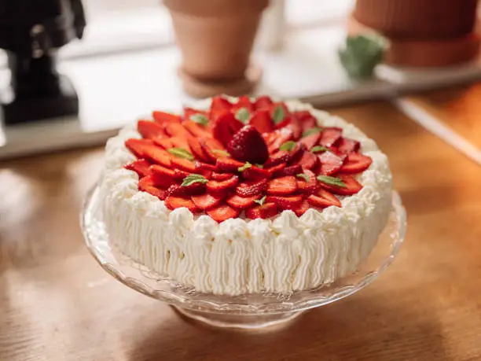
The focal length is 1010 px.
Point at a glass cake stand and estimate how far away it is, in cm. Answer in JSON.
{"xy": [236, 304], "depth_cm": 91.3}
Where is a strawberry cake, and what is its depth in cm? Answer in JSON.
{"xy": [245, 195], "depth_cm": 94.4}
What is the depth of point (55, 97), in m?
1.296
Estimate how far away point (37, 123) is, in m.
1.300
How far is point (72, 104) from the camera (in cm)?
131.1
